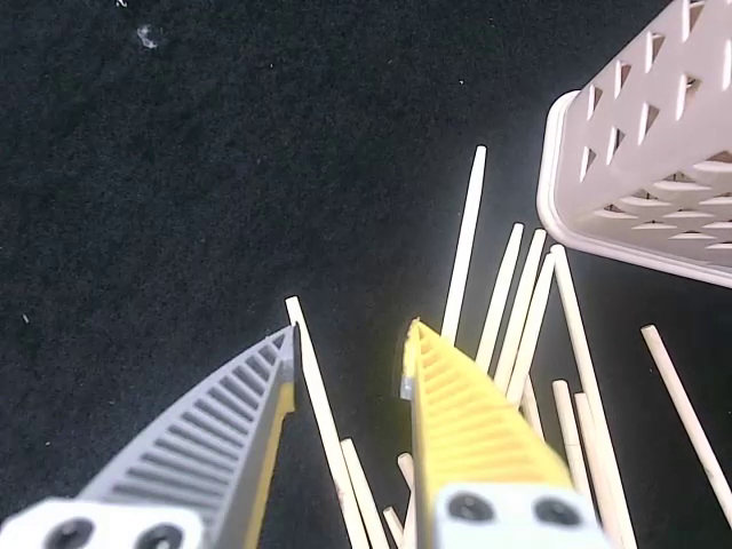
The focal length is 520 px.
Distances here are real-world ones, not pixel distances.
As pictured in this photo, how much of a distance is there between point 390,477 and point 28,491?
0.12 m

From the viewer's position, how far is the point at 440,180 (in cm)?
22.0

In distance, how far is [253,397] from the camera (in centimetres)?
9.7

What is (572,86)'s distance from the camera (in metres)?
0.24

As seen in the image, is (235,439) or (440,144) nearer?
(235,439)

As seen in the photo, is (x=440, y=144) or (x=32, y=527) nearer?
(x=32, y=527)

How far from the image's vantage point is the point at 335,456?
18.6 cm

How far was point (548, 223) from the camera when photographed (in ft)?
0.71

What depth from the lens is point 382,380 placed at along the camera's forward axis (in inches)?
7.77

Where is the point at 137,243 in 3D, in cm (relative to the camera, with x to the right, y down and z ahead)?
(-8.1, -0.9, 19.8)

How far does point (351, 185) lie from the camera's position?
215mm

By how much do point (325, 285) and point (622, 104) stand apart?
12.4 cm

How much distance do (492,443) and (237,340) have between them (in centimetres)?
12.2

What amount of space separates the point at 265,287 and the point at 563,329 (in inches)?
4.74

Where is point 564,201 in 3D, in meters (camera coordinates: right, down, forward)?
(0.085, -0.026, 0.209)

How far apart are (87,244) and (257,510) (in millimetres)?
147

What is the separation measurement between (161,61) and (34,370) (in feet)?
0.43

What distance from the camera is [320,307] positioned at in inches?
7.91

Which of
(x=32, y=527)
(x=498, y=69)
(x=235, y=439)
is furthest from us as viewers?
(x=498, y=69)

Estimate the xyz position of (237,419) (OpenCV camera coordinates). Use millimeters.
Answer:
(-20, 27, 90)

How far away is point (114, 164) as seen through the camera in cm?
20.5

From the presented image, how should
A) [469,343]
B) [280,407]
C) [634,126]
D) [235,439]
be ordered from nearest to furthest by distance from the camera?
[235,439], [280,407], [634,126], [469,343]

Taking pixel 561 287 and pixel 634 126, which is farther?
pixel 561 287
